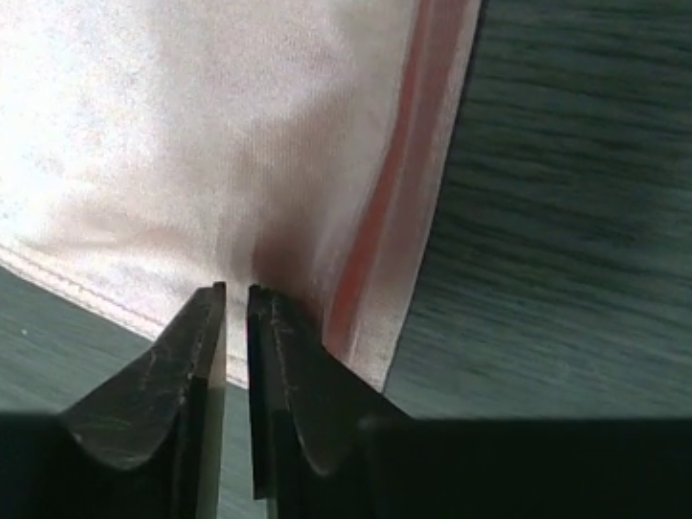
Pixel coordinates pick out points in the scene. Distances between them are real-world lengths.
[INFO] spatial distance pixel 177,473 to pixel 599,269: 0.072 metres
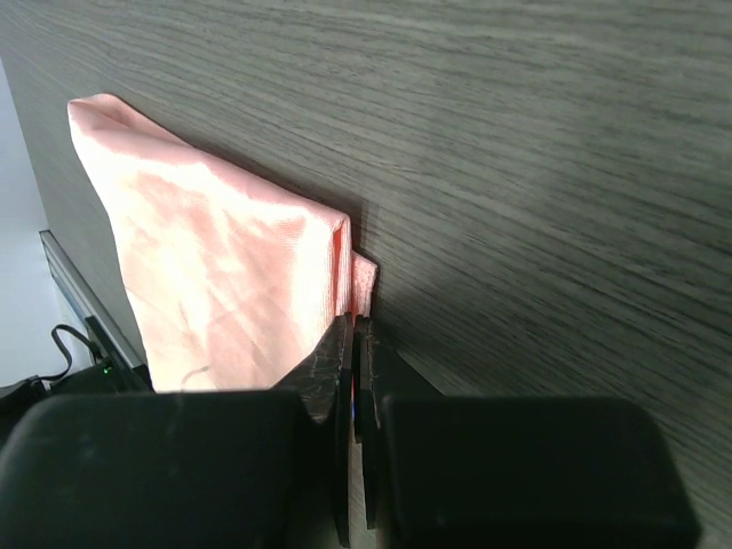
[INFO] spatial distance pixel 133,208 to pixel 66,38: 0.151 metres
